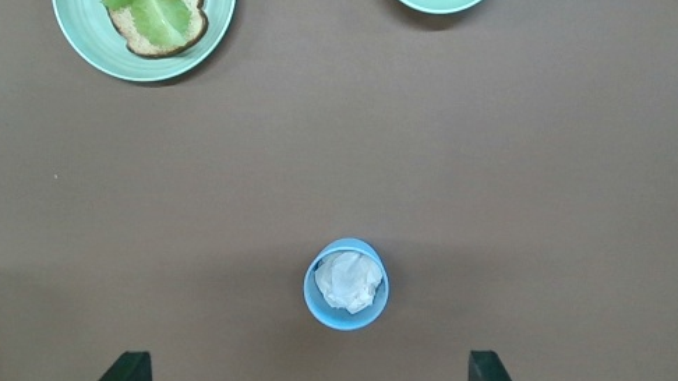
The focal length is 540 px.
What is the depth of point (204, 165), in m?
0.603
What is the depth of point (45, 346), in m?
0.621
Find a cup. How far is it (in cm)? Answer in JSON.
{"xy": [339, 320], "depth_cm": 51.5}
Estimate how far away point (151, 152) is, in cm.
60.5
